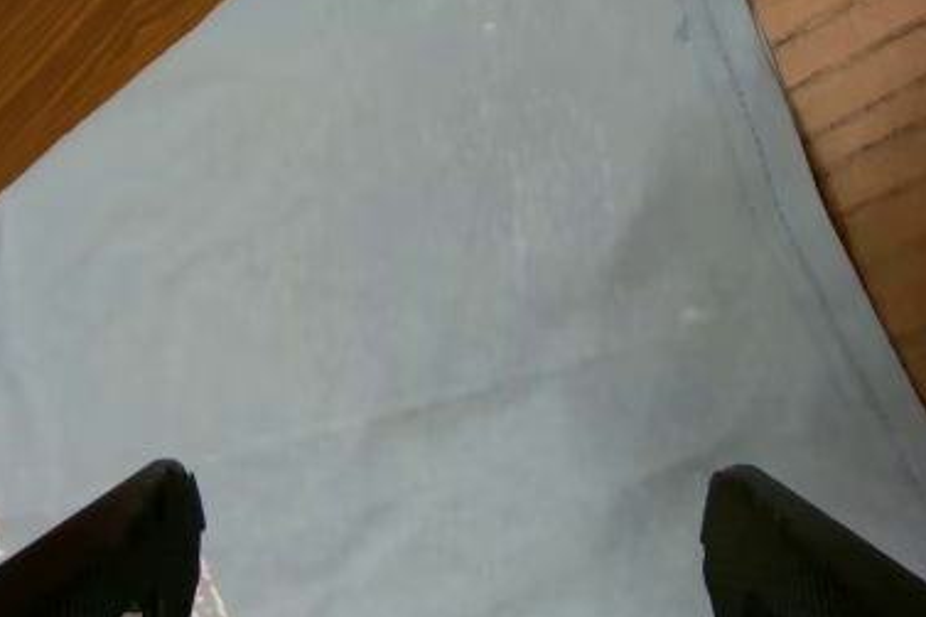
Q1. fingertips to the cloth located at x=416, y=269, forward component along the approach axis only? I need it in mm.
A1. Approximately 138 mm.

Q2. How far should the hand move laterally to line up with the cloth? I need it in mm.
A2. Left 11 mm.

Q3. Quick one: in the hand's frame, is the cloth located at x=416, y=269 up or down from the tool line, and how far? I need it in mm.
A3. Down 43 mm.

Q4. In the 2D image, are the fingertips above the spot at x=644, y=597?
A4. Yes.

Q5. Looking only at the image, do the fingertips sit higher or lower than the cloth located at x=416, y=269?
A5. Lower.

